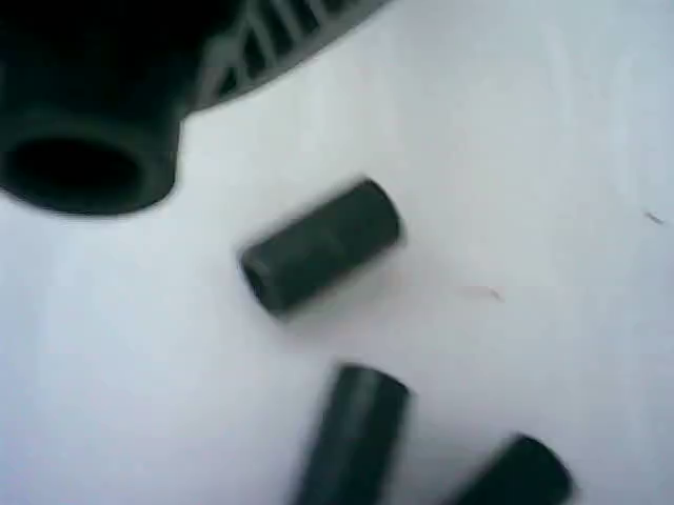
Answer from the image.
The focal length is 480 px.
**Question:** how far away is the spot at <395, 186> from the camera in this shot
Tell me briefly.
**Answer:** It's about 9.5 inches away.

